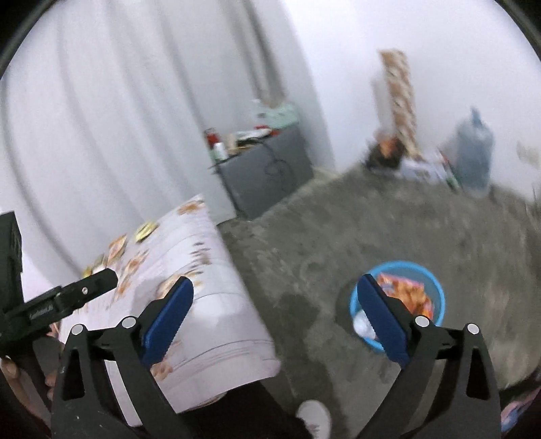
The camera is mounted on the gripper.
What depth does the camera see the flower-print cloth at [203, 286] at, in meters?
0.317 m.

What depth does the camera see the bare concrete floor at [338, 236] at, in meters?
0.942 m.

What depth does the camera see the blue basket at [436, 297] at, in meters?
0.395 m.

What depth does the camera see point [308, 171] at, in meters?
1.360 m.

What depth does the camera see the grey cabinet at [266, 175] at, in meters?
1.204 m.

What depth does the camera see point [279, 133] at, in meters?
1.154 m.

